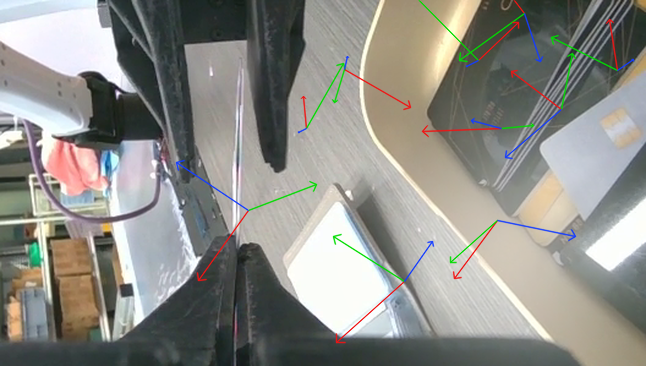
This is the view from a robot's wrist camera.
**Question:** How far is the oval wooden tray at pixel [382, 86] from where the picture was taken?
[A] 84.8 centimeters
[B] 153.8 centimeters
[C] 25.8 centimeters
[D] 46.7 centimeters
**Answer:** C

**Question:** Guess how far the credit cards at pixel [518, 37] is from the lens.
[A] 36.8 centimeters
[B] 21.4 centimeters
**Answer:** B

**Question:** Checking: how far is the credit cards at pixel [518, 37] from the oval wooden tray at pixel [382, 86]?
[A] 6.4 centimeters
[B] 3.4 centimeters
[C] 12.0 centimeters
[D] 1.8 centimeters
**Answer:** A

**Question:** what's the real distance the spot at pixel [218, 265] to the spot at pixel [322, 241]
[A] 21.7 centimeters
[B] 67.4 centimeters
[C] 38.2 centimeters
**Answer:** A

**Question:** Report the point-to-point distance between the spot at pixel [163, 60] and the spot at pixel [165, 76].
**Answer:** 0.4 centimeters.

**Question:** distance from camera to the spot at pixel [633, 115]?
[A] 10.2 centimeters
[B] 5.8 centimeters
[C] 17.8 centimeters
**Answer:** C

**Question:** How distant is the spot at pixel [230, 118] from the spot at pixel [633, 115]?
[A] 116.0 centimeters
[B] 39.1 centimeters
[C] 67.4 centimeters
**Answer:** B

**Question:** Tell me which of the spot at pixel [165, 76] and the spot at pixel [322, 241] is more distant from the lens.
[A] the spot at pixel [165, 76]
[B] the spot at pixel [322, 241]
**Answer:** B

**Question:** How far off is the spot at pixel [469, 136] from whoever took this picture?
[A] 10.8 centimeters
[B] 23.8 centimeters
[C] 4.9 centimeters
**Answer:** B

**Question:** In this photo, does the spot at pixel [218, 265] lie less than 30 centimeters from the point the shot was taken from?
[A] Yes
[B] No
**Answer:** A

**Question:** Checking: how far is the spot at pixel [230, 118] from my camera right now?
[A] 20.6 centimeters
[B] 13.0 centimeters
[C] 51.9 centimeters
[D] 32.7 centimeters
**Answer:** C

